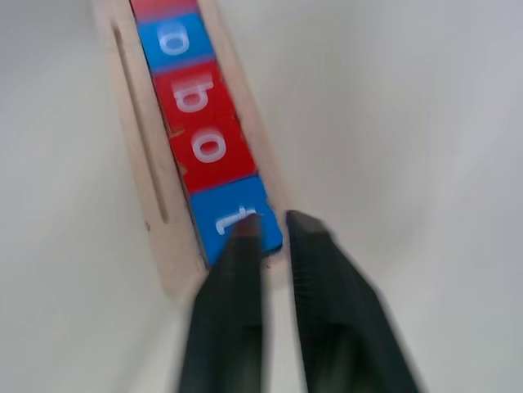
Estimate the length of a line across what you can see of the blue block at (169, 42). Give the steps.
Real size ≈ 3.0 cm
Endpoints: (144, 49), (206, 34)
Size in the image = √((206 - 144)² + (49 - 34)²) = 64 px
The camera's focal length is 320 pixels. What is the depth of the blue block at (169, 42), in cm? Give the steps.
Distance = focal length × real size / size in the image = 320 × 3.0 / 64 = 15.0 cm
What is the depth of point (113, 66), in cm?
15.7
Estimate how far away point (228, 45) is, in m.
0.159
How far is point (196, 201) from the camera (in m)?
0.123
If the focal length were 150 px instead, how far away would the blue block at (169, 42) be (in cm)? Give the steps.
Distance = focal length × real size / size in the image = 150 × 3.0 / 64 = 7.0 cm
